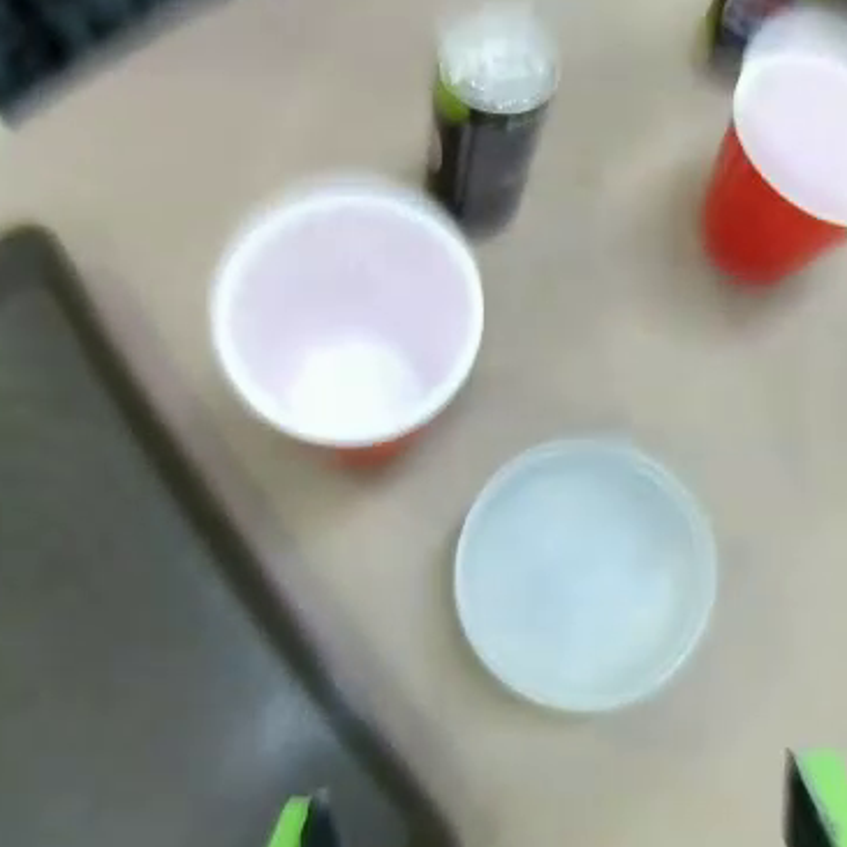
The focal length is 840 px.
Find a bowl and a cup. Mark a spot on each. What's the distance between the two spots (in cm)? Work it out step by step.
Bowl: at (588, 572), depth ≈ 39.4 cm
Cup: at (348, 320), depth ≈ 38.4 cm
Offset in the image plane ≈ 16.4 cm
Depth offset = 39.4 − 38.4 = 1.0 cm
Straight-line distance = √(offset in the image plane² + depth offset²) = √(16.4² + 1.0²) = 16.4 cm
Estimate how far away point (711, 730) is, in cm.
39.2
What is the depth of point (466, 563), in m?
0.351
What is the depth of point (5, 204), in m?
0.386
